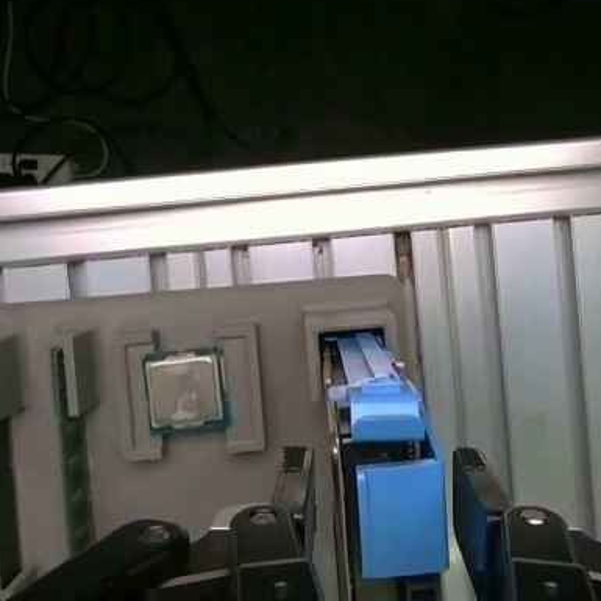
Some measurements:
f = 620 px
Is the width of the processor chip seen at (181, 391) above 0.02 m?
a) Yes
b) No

a) Yes

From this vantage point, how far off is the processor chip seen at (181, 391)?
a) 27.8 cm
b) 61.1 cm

a) 27.8 cm

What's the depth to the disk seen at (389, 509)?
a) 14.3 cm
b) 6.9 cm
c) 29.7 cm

a) 14.3 cm

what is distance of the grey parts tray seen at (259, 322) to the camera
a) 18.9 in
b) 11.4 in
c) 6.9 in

b) 11.4 in

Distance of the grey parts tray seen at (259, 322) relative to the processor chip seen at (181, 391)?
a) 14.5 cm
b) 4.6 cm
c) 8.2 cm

b) 4.6 cm

